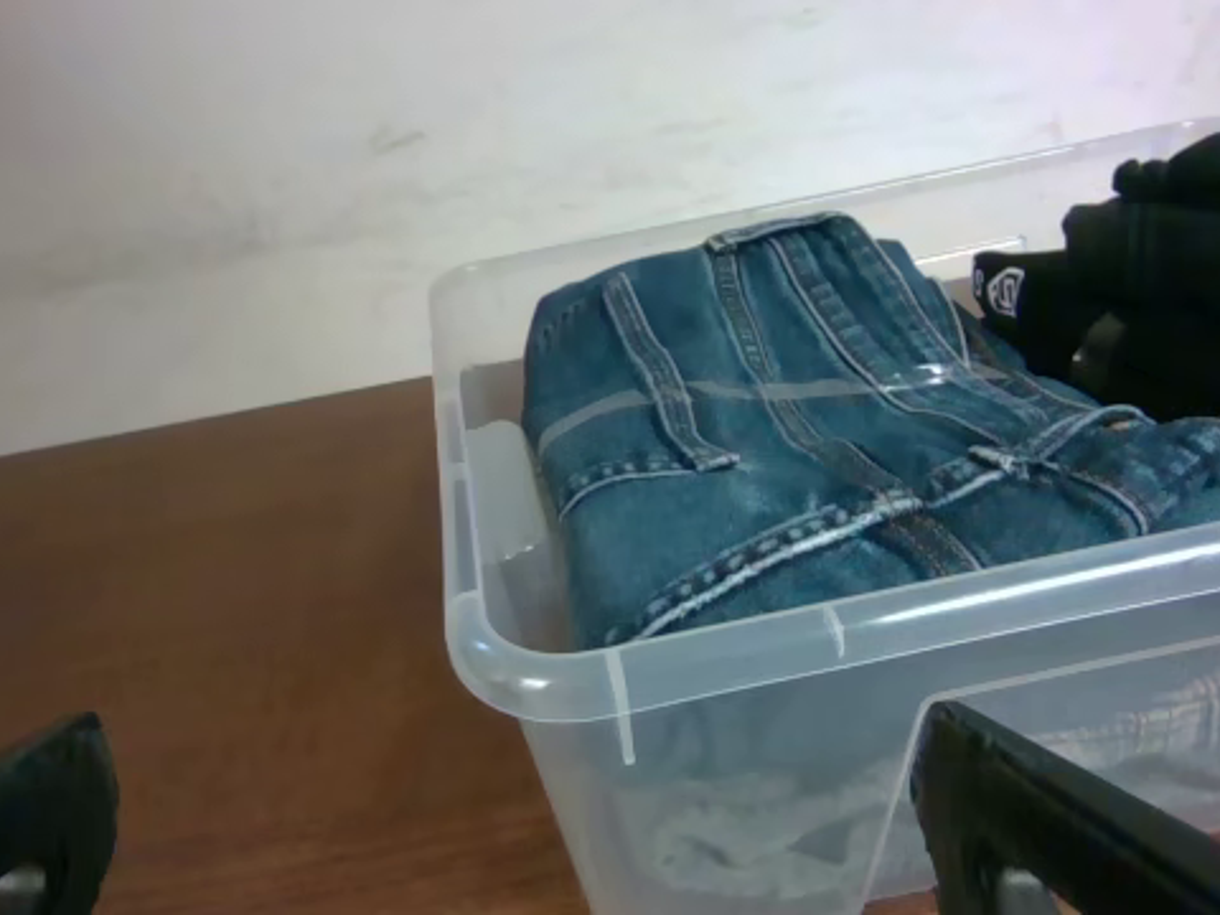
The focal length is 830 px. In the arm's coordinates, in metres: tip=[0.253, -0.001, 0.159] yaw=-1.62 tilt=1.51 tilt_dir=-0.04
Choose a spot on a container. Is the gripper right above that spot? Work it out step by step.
Container: pixel (718, 735)
Going straight down, the gripper lands: below the image
Gap right in the image ≈ 0.036 m
Gap up in the image ≈ 0.083 m
Image right, in the arm's axes = (cos(yaw), sin(yaw)) = (cos(-1.62), sin(-1.62)) = (-0.049, -0.999)
Image up, in the arm's axes = (-sin(yaw), cos(yaw)) = (0.999, -0.049)
Move = gap right * image right + gap up * image up = 0.036 * (-0.049, -0.999) + 0.083 * (0.999, -0.049) = (0.081, -0.040) m
Goal = tip + move = (0.253, -0.001) + (0.081, -0.040) = (0.334, -0.041) m
Length of the move = sqrt(0.081^2 + (-0.040)^2) = 0.090 m
Lined up (within 0.02 m)? 0.090 >= 0.02, so no
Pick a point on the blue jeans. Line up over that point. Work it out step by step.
Blue jeans: pixel (809, 448)
Going straight down, the gripper lands: below the image
Gap right in the image ≈ 0.082 m
Gap up in the image ≈ 0.162 m
Image right, in the arm's axes = (cos(yaw), sin(yaw)) = (cos(-1.62), sin(-1.62)) = (-0.049, -0.999)
Image up, in the arm's axes = (-sin(yaw), cos(yaw)) = (0.999, -0.049)
Move = gap right * image right + gap up * image up = 0.082 * (-0.049, -0.999) + 0.162 * (0.999, -0.049) = (0.158, -0.090) m
Goal = tip + move = (0.253, -0.001) + (0.158, -0.090) = (0.411, -0.091) m
Length of the move = sqrt(0.158^2 + (-0.090)^2) = 0.182 m
Lined up to begin with (within 0.02 m)? 0.182 >= 0.02, so no
